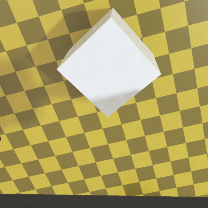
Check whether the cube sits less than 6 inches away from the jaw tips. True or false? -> true
